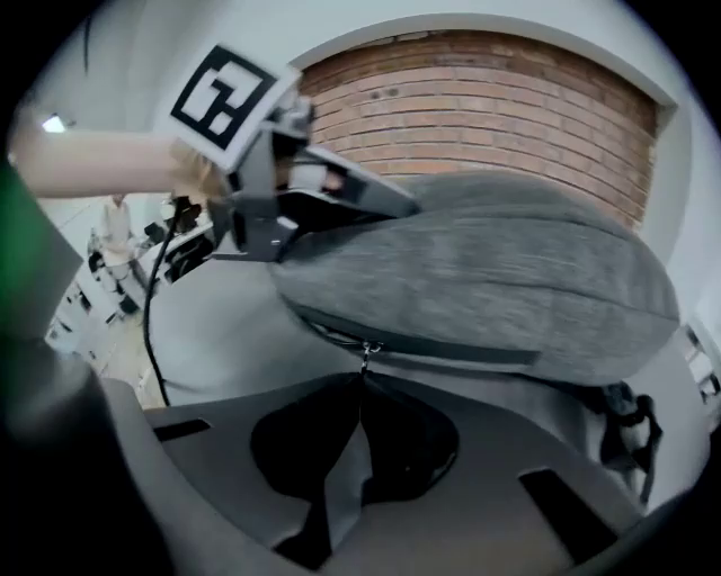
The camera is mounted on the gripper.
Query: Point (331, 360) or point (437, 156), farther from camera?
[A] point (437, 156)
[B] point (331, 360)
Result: A
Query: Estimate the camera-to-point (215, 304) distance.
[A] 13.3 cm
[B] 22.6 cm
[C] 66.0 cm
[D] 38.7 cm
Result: B
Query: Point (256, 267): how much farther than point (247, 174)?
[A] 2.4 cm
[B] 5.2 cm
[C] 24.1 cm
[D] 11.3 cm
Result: C
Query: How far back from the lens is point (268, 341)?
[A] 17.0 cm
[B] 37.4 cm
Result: A
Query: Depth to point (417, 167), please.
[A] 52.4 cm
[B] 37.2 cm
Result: A
